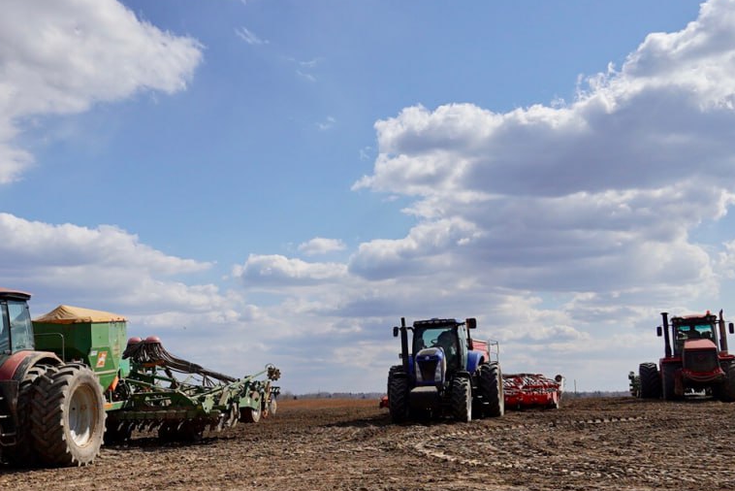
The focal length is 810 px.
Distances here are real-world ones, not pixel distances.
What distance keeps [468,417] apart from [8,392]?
10968mm

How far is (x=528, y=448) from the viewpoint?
13767 mm

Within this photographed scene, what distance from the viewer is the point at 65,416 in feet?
37.6

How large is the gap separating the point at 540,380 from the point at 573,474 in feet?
46.7

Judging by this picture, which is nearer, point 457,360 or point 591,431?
point 591,431

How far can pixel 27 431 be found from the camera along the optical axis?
11.4m

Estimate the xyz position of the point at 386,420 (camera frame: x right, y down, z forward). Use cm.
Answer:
(46, 447, 2064)

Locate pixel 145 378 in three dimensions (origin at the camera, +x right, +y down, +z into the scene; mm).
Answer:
(-4472, 2705, 15924)

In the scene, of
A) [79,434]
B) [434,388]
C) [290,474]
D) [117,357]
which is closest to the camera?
[290,474]

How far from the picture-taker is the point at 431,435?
16.1m

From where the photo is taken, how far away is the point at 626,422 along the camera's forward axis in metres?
18.6

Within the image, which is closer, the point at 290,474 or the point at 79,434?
the point at 290,474

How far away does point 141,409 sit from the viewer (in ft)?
49.1

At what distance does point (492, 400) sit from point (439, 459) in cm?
833

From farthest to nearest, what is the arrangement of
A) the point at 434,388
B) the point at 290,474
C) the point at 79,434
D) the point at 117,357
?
1. the point at 434,388
2. the point at 117,357
3. the point at 79,434
4. the point at 290,474

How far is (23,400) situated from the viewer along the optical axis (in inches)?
450

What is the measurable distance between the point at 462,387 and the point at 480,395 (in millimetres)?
1839

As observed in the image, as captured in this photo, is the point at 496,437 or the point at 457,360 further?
the point at 457,360

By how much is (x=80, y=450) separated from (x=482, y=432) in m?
8.19

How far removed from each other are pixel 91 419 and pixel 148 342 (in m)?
4.61

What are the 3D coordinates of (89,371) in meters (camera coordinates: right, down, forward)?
(-4.50, 2.04, 12.68)

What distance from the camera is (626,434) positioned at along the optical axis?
16068 millimetres

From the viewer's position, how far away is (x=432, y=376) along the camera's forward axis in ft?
62.9
